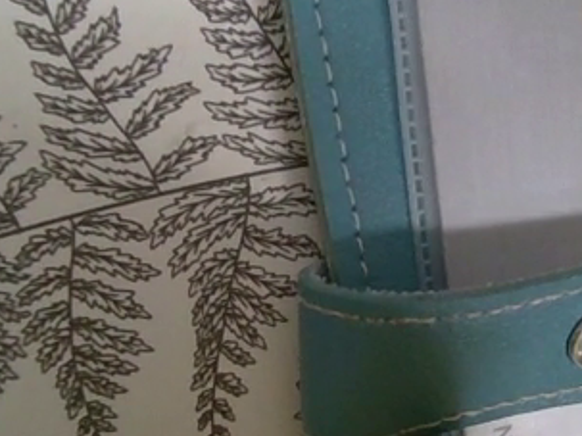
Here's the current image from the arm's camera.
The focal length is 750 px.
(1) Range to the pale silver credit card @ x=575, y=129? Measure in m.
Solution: 0.091 m
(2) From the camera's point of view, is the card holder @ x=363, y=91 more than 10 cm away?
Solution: no
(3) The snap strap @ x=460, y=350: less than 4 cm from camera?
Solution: no
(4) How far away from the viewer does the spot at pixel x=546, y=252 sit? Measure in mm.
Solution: 91 mm
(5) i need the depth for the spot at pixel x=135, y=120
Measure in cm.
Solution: 8.8 cm
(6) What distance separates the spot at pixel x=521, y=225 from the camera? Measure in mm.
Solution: 90 mm
